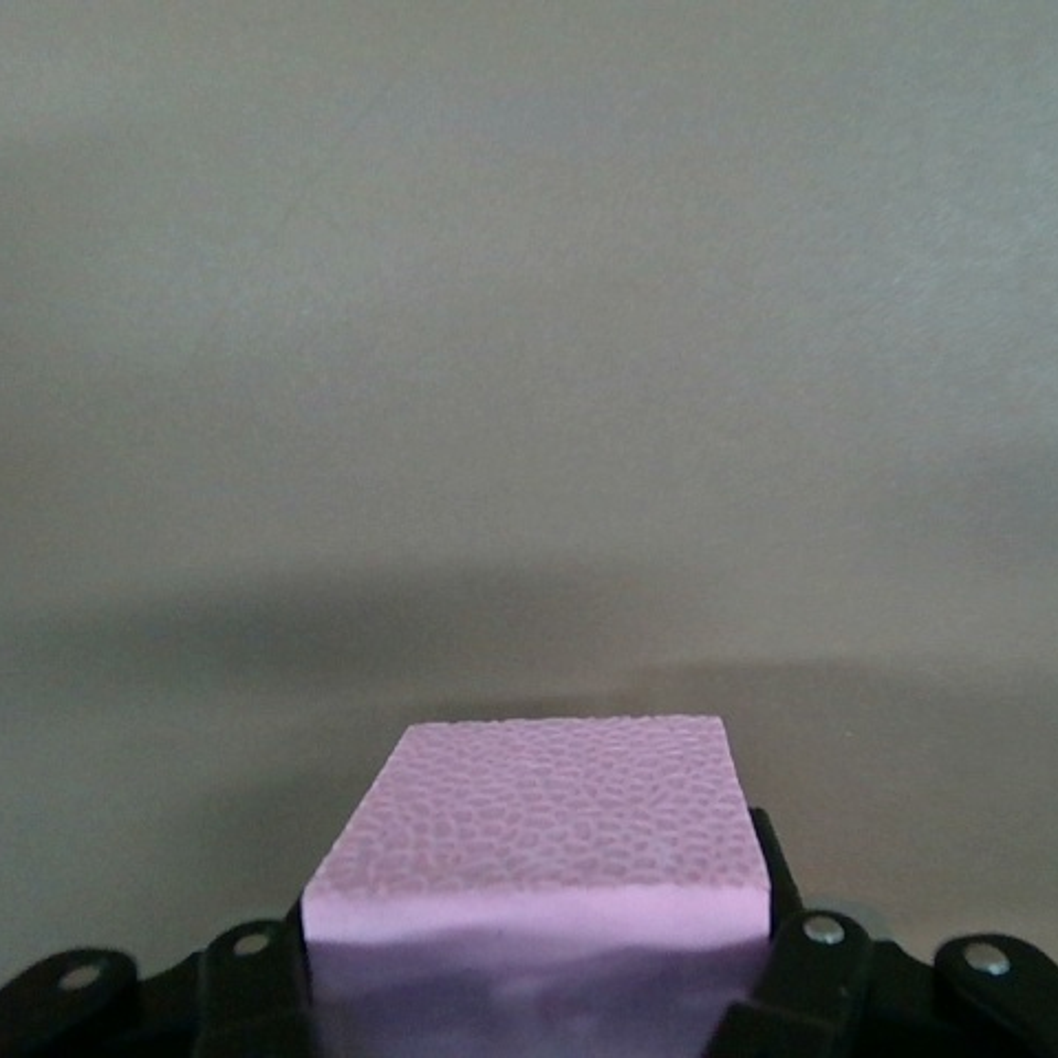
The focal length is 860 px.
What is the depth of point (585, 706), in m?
0.232
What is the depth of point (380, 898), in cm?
10.5
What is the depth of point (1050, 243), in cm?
20.6
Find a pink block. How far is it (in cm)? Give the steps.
Pixel: (541, 887)
Edges: (307, 887), (768, 887)
Apparent size = 768 - 307 = 461 px
True size ≈ 5.9 cm
Depth = focal length · true size / apparent size = 860 · 5.9 / 461 = 11.0 cm
